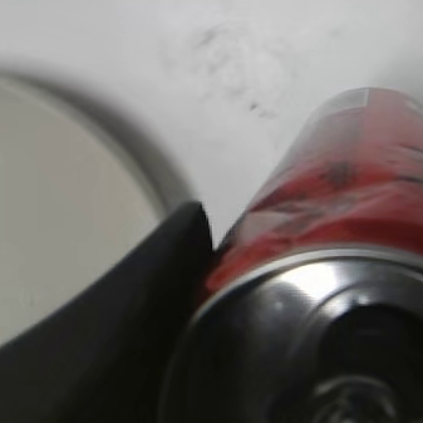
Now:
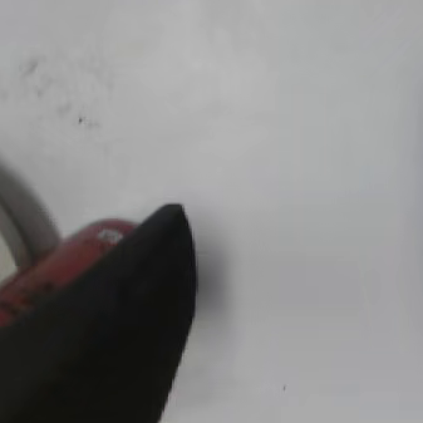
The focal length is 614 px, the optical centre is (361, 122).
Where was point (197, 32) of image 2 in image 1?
[404, 27]
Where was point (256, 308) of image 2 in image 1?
hidden
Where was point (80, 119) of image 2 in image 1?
[254, 105]
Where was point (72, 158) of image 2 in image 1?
[236, 146]
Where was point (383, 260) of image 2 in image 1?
out of view
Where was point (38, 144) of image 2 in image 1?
[201, 126]
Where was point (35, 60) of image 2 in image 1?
[214, 32]
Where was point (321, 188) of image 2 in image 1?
out of view
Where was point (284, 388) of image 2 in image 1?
out of view
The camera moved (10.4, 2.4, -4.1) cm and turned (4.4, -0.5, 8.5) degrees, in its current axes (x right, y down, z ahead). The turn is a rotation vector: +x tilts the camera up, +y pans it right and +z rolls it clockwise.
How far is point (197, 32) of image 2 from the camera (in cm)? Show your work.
Same point in image 1: (404, 27)
Lens distortion: small
Without the rotation = (404, 27) rotated by (-4.4, 0.5, -8.5) degrees = (398, 69)
Parallax in x = 398 - 197 = 201 px
Pixels from centre = 398 - 361 = 37 px
Depth = (focal length * move right - pixels from centre * move ahead) / parallax = (614 * 10.4 - 37 * (-4.1)) / 201 = (6385.6 - (-151.7)) / 201 = 6537.3 / 201 = 32.5 cm
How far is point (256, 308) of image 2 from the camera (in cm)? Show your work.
Same point in image 1: hidden, so can't triangulate
Depth ~ 35.1 cm
